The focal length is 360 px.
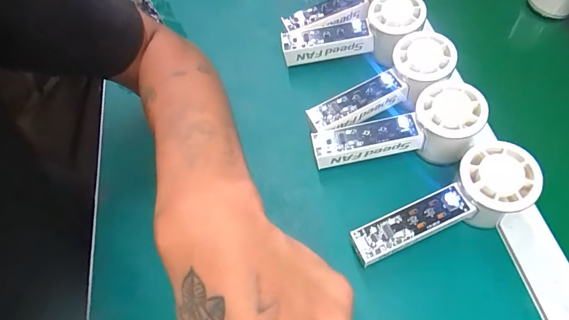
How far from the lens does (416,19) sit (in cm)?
35.2

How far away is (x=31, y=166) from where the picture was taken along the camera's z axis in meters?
0.304

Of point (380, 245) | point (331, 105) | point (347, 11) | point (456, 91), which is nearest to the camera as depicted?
point (380, 245)

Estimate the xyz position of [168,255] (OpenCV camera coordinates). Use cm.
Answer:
(-5.6, 4.6, 17.8)

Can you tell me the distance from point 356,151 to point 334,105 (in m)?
0.051

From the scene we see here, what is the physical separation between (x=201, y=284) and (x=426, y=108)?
233 mm

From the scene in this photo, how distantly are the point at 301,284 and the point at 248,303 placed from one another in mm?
28

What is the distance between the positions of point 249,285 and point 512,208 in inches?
8.20

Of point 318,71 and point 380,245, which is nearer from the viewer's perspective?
point 380,245

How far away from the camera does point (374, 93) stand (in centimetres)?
34.0

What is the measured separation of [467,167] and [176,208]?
0.716 feet

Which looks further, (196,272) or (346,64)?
(346,64)

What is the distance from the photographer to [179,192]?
0.618ft

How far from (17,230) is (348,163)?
11.35 inches

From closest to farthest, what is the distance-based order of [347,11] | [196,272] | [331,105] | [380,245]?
[196,272] < [380,245] < [331,105] < [347,11]

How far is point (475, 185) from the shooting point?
0.270 metres

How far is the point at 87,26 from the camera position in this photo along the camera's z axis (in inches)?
10.21

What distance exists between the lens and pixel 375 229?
28.3 cm

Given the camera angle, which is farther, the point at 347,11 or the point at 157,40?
the point at 347,11

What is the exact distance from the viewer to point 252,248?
176mm

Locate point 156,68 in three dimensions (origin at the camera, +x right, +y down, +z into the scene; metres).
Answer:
(-0.098, -0.071, 0.283)

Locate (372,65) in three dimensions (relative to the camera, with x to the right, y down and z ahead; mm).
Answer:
(98, -104, 397)

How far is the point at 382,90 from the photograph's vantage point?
0.340 m
